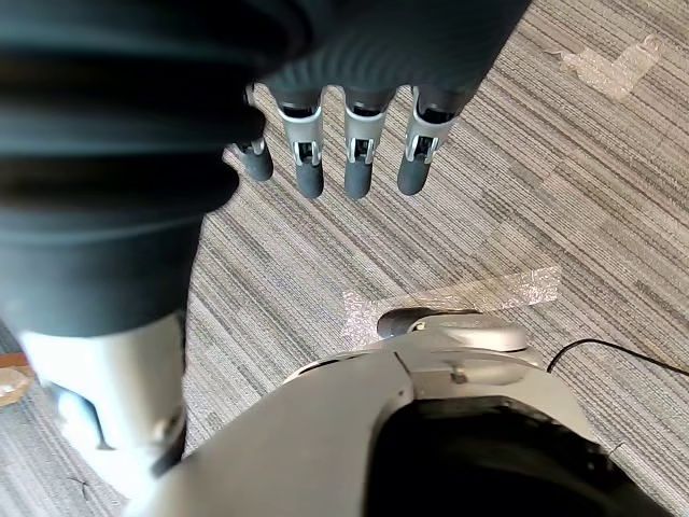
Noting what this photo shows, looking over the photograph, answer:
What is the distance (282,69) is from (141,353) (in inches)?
2.59

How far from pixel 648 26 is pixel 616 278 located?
0.423 meters

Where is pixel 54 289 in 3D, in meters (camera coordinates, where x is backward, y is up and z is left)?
(-0.050, -0.003, 0.044)

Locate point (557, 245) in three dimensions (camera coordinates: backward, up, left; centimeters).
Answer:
(-52.8, 4.3, -35.9)

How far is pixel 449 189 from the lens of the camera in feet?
1.894

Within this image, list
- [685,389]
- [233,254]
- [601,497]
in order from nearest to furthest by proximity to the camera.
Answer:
[601,497] → [685,389] → [233,254]

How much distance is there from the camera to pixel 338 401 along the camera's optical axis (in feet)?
0.385

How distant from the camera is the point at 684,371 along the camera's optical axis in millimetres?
473

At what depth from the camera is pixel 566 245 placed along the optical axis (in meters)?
0.524

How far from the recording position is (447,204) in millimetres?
577

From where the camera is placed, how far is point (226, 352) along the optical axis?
2.212 feet

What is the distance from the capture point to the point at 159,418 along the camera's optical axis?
81 mm

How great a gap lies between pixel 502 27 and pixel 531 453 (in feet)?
0.398

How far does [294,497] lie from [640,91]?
0.745 metres

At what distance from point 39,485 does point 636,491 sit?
1.089 metres

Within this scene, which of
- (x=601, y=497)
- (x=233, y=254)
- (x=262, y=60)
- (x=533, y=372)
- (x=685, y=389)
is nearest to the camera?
(x=262, y=60)

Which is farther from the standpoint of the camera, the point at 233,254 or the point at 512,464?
the point at 233,254

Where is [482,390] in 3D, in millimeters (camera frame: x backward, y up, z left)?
(-139, -51, -63)

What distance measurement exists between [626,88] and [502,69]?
194 mm

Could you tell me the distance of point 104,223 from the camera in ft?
0.154

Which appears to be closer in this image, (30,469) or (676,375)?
(676,375)

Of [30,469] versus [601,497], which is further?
[30,469]

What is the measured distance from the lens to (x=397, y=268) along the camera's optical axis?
59.3 cm
